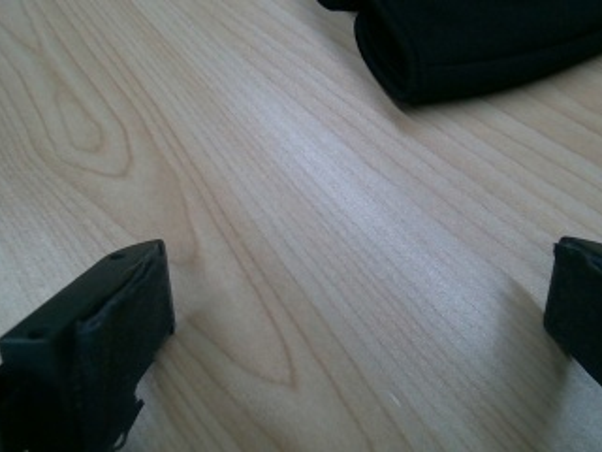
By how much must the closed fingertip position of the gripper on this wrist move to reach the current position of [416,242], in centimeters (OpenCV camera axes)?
(1.6, -0.4, -0.5)

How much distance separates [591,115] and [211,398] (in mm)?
138

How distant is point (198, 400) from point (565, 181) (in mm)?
114

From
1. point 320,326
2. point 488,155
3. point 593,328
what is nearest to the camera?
point 593,328

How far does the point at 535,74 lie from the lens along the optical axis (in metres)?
0.127

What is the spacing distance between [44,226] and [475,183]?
0.392 feet

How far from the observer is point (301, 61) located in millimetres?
139

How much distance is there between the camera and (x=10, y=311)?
0.334ft

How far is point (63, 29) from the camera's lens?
5.91 inches

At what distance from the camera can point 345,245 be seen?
0.107m

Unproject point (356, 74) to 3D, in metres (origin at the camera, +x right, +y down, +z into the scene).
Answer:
(0.019, -0.051, 0.135)

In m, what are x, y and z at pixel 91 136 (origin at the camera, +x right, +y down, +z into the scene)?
(-0.063, -0.027, 0.127)

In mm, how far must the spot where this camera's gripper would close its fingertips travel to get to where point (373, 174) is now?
25

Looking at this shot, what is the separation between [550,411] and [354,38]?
0.126 metres

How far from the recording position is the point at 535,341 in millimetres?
94

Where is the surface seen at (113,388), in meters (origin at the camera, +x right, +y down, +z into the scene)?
(-0.030, 0.026, 0.066)

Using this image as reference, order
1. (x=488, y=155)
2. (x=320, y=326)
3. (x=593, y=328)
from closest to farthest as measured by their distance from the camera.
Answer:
(x=593, y=328) < (x=320, y=326) < (x=488, y=155)

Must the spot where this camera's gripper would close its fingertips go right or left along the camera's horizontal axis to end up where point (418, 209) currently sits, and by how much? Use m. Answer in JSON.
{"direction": "right", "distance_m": 0.018}

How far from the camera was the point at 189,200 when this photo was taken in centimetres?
11.5

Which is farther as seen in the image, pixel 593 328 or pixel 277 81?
pixel 277 81

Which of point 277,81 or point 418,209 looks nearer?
point 418,209

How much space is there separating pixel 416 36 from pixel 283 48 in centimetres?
4.6

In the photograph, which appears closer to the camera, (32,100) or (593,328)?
(593,328)

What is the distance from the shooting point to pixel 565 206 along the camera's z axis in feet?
0.361

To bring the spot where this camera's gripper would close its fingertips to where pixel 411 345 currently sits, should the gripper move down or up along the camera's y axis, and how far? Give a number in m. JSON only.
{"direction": "down", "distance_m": 0.020}

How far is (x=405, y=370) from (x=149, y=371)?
59mm

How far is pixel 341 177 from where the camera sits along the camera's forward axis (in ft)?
0.383
